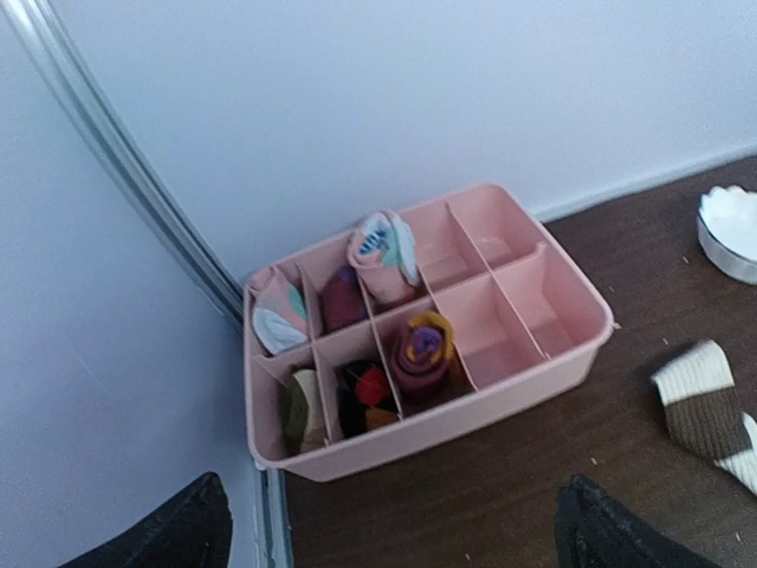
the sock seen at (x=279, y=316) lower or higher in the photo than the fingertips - higher
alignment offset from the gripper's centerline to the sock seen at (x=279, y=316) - left 0.109 meters, then down 0.087 meters
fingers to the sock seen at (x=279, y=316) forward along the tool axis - 0.271 meters
